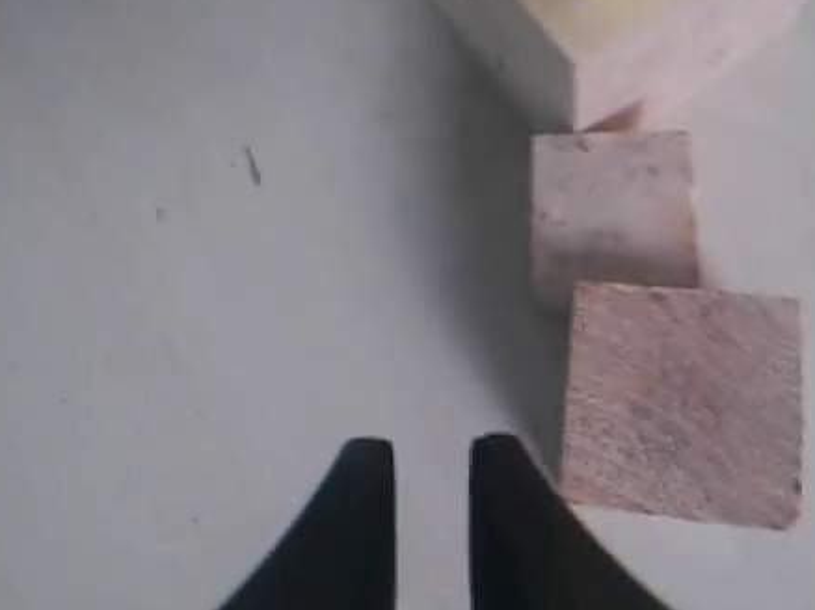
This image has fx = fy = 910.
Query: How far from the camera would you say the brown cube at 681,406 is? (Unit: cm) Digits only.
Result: 19.7
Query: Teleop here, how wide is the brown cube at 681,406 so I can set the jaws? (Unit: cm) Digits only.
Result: 4.8
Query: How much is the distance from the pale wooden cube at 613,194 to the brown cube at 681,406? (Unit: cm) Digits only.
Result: 5.3
